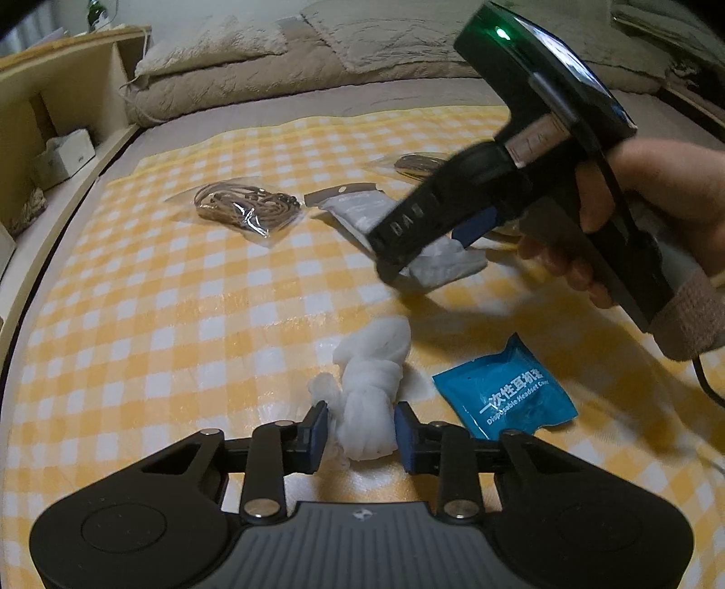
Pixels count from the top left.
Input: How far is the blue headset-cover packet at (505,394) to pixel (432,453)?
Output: approximately 9.1 cm
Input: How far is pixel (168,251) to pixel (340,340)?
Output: approximately 19.9 cm
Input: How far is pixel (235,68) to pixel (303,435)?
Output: approximately 85.3 cm
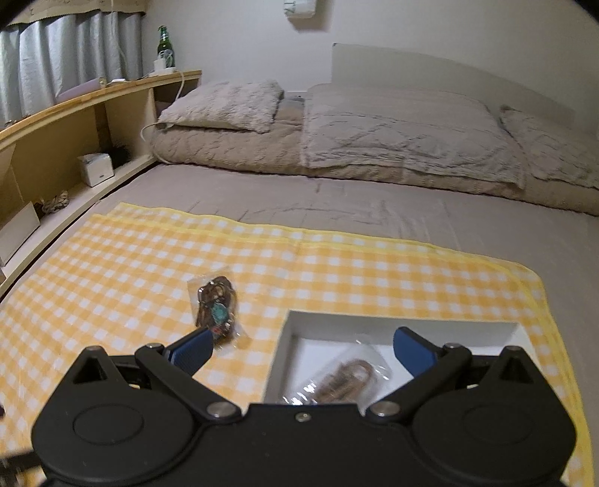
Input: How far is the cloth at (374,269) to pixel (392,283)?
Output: approximately 3.9 cm
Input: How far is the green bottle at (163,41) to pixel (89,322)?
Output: approximately 117.0 cm
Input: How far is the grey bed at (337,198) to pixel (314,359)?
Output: approximately 43.0 cm
